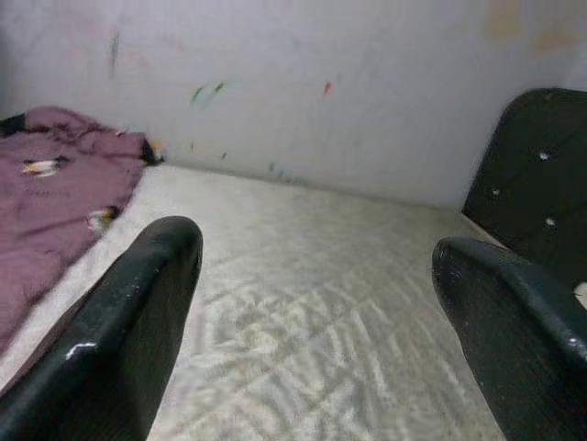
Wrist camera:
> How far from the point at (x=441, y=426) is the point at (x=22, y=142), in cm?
Roughly 129.2 cm
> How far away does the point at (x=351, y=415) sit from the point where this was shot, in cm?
Roughly 55.8 cm
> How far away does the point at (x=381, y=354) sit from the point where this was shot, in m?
Roughly 0.694 m
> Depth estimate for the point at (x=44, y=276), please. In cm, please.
Roughly 66.4 cm
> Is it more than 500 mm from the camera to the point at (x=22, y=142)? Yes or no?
Yes
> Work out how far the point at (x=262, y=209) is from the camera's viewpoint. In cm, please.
Roughly 117.7 cm
